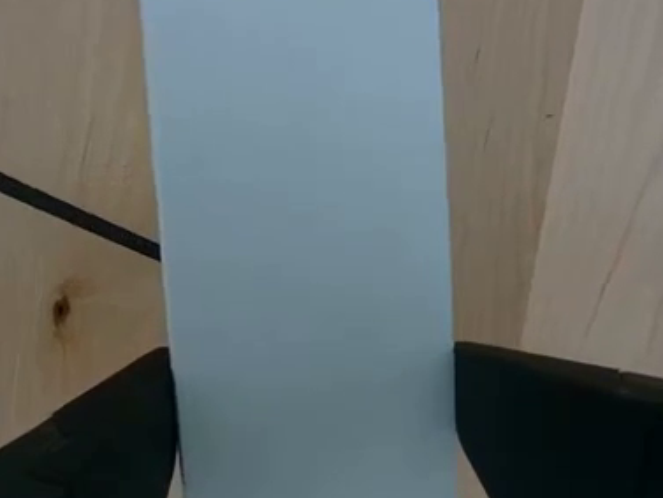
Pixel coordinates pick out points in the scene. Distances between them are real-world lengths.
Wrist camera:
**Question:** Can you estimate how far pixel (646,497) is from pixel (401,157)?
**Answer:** 0.060 m

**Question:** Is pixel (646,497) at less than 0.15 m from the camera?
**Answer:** Yes

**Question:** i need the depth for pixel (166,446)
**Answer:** 0.086 m

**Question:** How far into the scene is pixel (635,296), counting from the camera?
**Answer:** 0.165 m

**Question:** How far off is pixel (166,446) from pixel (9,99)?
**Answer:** 0.087 m

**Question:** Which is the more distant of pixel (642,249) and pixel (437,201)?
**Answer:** Pixel (642,249)

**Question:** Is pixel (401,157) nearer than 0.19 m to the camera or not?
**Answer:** Yes

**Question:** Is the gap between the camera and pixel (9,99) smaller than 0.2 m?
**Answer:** Yes

